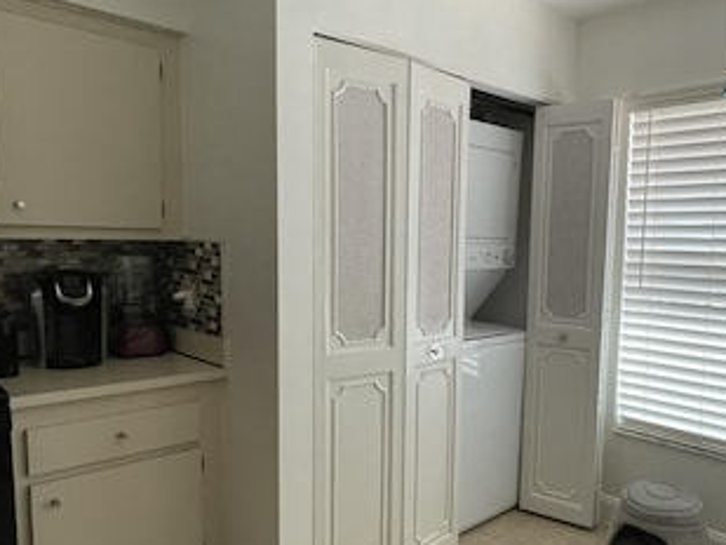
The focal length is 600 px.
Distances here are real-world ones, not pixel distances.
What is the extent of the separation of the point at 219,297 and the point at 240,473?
0.63m

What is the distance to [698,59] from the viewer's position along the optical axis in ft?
7.71

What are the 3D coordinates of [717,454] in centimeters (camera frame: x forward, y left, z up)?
(231, -150, -77)

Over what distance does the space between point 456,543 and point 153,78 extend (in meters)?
2.23

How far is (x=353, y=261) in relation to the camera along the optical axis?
210cm

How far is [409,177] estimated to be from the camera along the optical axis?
220 cm

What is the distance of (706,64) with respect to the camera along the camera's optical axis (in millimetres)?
2328

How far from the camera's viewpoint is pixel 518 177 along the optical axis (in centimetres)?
295

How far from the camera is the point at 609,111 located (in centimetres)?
255

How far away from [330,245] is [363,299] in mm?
237

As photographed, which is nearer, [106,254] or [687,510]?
[687,510]

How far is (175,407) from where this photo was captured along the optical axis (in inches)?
84.2

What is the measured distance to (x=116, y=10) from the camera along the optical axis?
218 centimetres

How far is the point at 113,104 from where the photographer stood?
227 centimetres

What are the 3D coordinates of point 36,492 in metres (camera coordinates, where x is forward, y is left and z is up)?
(1.89, 0.96, -0.66)

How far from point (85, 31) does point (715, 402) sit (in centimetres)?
278

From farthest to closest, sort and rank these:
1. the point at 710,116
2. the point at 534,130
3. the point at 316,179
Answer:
1. the point at 534,130
2. the point at 710,116
3. the point at 316,179

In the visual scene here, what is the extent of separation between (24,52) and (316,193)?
40.1 inches

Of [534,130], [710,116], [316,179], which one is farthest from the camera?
[534,130]

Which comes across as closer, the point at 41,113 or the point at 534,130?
the point at 41,113

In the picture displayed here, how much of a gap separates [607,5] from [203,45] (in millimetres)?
1729

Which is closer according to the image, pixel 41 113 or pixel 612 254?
pixel 41 113

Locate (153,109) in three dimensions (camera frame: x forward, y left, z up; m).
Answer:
(2.35, 0.75, 0.59)
